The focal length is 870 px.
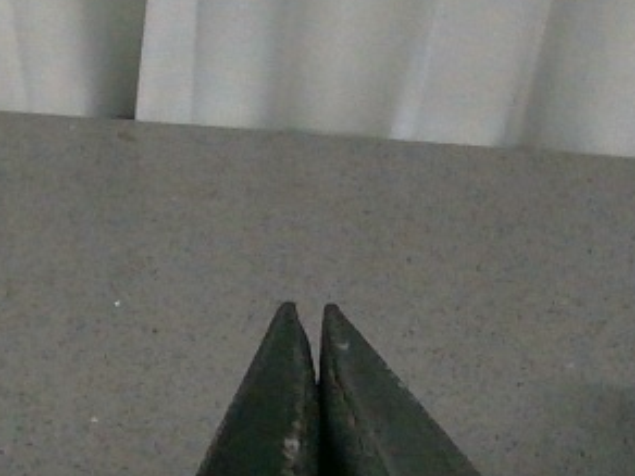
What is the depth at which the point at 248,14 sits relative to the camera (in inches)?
24.01

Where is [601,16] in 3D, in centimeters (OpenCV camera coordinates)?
(19.8, -15.7, 62.3)

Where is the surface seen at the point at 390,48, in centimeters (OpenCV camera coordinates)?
(5.3, -14.0, 64.3)

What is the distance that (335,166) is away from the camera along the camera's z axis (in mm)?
638

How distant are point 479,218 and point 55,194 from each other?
0.286 m

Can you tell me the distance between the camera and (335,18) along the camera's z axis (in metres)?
0.627

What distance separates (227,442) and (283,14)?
0.567m

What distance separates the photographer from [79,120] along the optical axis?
2.173 ft

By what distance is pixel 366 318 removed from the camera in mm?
505

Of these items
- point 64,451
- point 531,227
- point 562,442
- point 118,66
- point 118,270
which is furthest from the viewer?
point 118,66

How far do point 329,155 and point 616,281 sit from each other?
0.214 m

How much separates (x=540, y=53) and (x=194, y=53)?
253 millimetres

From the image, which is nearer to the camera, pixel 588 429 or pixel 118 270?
pixel 588 429

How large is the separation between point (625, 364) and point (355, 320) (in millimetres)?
145

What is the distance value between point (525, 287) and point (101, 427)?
0.265m

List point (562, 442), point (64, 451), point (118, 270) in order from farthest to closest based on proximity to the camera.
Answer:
point (118, 270) > point (562, 442) > point (64, 451)

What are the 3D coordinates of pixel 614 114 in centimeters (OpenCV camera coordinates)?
(21.8, -9.3, 66.6)

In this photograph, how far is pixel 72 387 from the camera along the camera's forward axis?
43.9 centimetres

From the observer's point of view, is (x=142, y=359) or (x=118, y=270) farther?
(x=118, y=270)

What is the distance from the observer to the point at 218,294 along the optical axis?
51.0cm

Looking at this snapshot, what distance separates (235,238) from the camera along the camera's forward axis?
0.556 meters

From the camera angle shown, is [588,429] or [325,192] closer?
[588,429]

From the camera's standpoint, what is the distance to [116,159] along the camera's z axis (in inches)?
24.39
